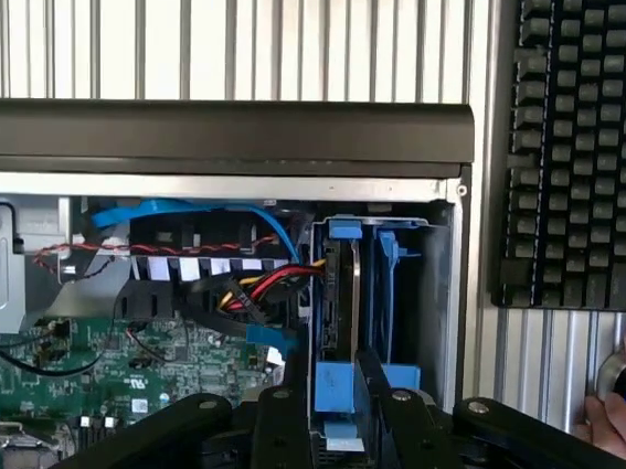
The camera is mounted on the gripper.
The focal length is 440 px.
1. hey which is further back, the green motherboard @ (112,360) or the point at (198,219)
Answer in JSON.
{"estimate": "green motherboard @ (112,360)"}
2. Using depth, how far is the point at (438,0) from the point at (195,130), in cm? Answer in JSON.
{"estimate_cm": 29.2}
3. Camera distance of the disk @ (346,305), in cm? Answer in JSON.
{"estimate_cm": 22.9}
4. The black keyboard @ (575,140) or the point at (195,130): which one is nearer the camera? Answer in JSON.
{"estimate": "point at (195,130)"}
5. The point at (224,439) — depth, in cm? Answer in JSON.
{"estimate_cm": 9.3}
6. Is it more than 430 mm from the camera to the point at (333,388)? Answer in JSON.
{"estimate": false}
